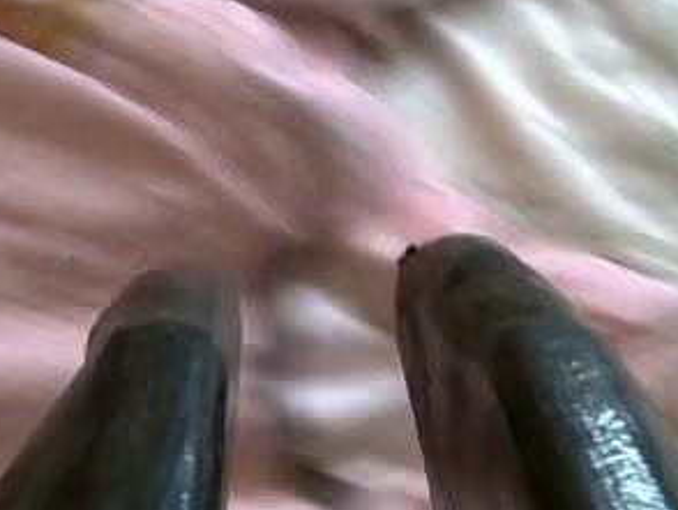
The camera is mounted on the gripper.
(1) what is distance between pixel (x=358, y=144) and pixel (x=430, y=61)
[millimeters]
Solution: Approximately 126 millimeters.
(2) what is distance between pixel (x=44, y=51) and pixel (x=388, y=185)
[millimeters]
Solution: Approximately 93 millimeters.
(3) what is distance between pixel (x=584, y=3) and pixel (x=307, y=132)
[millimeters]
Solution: Approximately 191 millimeters.
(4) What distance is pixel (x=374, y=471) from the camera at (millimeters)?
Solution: Approximately 209 millimeters.
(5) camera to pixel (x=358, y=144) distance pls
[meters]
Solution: Approximately 0.230 meters.
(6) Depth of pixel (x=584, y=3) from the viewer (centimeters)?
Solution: Approximately 37.1 centimeters.
